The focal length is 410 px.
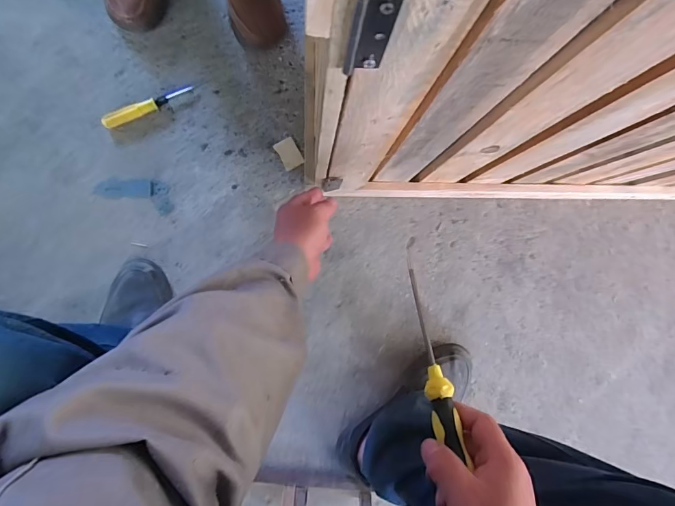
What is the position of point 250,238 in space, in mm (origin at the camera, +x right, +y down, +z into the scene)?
(-152, -25, 718)

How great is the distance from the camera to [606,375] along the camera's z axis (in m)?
0.749

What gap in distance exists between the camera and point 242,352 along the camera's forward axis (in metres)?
0.327

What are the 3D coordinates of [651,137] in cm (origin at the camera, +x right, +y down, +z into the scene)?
(35.8, -13.2, 44.4)

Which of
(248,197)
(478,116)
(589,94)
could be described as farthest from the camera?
(248,197)

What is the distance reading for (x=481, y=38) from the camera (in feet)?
0.851

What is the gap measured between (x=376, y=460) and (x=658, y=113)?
54.7 cm

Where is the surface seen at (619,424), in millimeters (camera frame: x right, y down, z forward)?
(521, 316, 738)

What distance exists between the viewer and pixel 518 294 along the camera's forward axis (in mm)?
742

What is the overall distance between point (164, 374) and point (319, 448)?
0.483 metres

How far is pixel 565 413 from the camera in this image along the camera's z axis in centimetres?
73.5

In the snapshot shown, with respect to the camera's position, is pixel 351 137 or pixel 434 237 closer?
pixel 351 137

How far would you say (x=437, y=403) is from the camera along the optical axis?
382mm

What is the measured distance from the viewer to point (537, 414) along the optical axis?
732 millimetres

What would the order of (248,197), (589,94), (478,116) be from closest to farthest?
1. (589,94)
2. (478,116)
3. (248,197)

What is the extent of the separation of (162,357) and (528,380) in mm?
671

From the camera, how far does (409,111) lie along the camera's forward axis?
34.6cm

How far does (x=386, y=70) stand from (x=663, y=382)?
836 mm

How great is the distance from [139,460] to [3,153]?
2.331 feet

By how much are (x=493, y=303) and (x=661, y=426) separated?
39.0 cm

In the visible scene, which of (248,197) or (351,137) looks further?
(248,197)

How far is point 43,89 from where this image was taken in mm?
722

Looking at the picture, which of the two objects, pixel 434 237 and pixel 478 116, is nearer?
pixel 478 116
